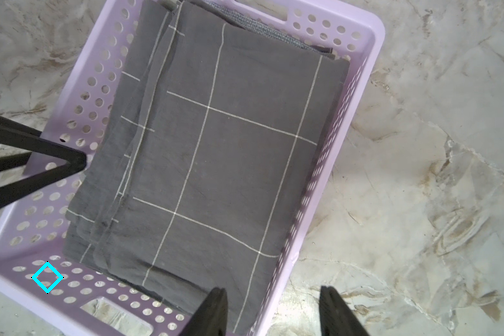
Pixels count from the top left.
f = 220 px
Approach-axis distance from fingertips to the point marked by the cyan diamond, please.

2.9 inches

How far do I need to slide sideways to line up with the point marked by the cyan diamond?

8.3 inches to the left

